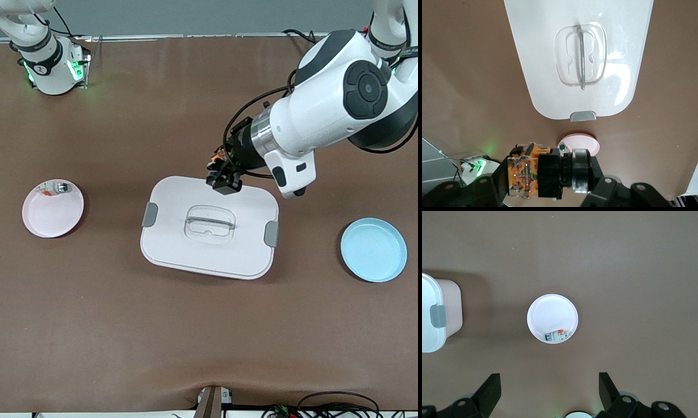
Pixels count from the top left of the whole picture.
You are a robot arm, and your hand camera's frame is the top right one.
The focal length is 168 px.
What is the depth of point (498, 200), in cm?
9.1
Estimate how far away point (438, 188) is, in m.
0.102
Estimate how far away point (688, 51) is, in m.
0.467
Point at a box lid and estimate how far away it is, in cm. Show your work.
Location: (551, 64)
Edges: (519, 59), (641, 59)
Span in pixels = 641 - 519 = 122 px
Actual span ≈ 23.8 cm
Distance from the camera = focal length * actual span / span in pixels = 168 * 23.8 / 122 = 32.8 cm
